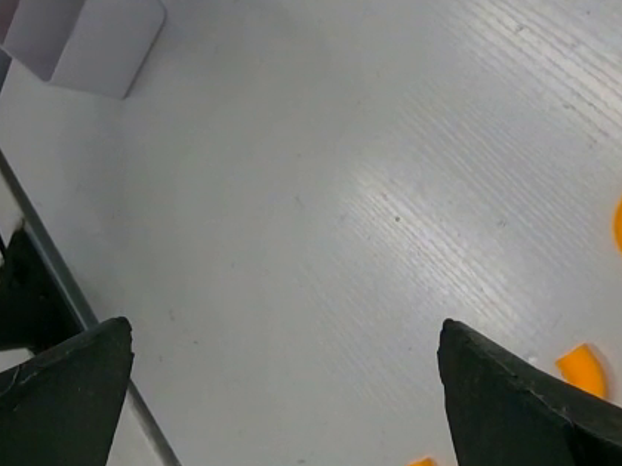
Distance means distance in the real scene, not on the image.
From the point at (168,366) to the point at (22,142) it is 33 centimeters.
From the point at (588,18) to the point at (243,194) it is 24 centimeters.
From the point at (156,267) to the point at (316,372) it is 18 centimeters.
Comparing the point at (326,320) with the point at (168,366), the object at greater depth is the point at (168,366).
Of the point at (22,142) and the point at (243,194), the one with the larger depth is the point at (22,142).
Of the point at (316,372) and the point at (588,18), the more distant from the viewpoint is the point at (316,372).
